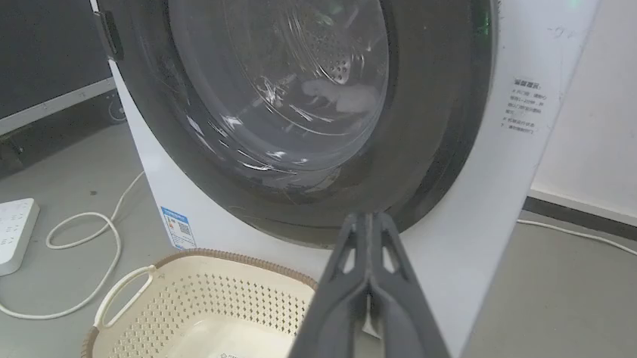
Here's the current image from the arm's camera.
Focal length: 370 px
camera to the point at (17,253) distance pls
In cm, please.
Approximately 84 cm
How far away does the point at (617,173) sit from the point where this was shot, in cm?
Approximately 76 cm
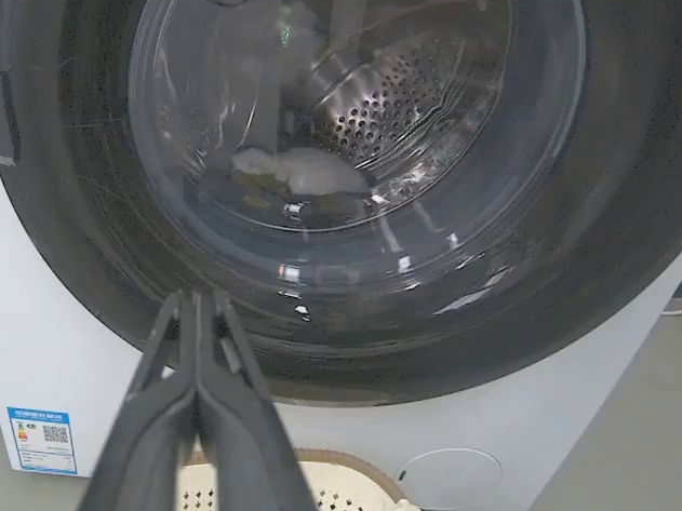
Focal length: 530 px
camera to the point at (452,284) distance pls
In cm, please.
Approximately 44 cm
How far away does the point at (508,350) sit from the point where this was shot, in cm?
Approximately 45 cm
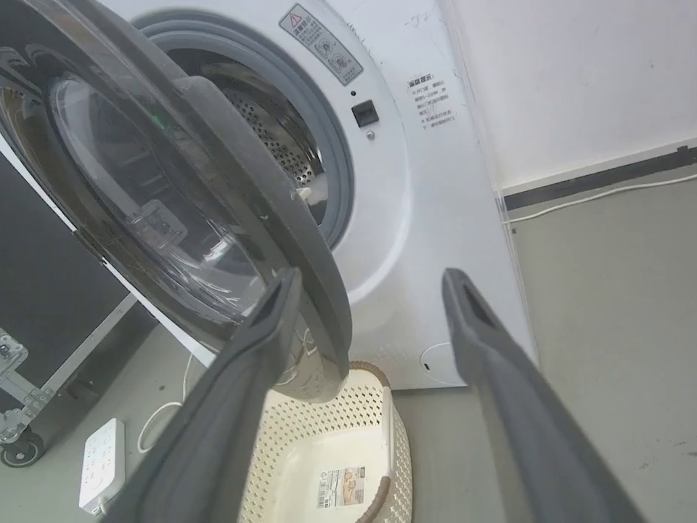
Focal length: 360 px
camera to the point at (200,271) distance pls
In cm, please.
Approximately 54 cm
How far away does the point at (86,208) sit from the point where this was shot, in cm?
Approximately 49 cm
